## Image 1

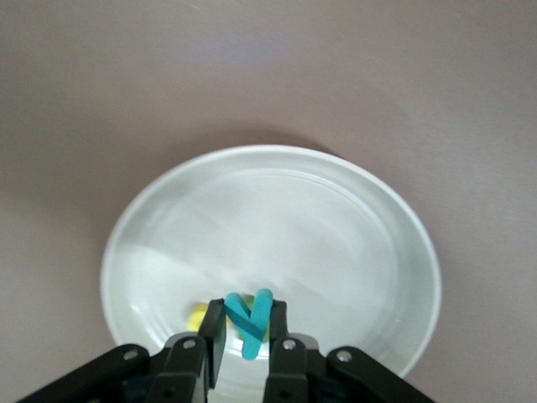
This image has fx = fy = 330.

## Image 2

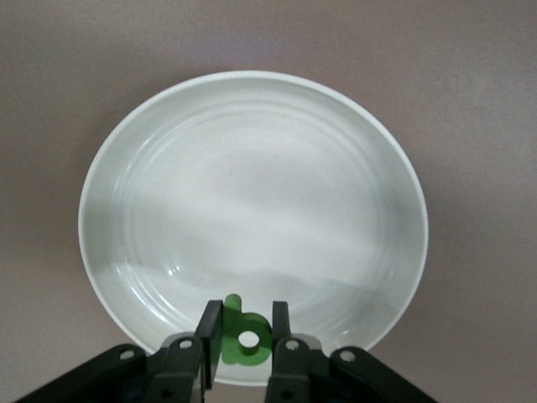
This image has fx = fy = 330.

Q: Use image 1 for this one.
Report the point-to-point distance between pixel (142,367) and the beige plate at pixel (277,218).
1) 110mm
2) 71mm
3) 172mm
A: 1
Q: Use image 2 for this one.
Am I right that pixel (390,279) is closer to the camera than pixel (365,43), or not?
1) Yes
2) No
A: 2
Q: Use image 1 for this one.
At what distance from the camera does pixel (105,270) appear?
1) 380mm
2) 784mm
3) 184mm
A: 3
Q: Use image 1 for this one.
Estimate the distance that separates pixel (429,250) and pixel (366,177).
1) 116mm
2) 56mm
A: 2
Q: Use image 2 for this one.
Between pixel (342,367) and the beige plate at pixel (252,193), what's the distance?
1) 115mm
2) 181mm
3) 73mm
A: 1
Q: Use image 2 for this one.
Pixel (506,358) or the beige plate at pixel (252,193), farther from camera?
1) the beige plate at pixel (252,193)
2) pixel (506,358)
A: 2
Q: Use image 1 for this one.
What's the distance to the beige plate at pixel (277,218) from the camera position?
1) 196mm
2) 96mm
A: 1
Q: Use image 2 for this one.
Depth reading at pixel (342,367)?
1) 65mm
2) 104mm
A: 2
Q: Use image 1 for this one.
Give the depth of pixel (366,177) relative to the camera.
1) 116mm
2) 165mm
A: 2
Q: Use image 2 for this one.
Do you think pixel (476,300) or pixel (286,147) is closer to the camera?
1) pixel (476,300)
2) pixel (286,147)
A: 2
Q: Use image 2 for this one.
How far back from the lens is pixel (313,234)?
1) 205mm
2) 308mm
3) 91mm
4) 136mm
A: 1
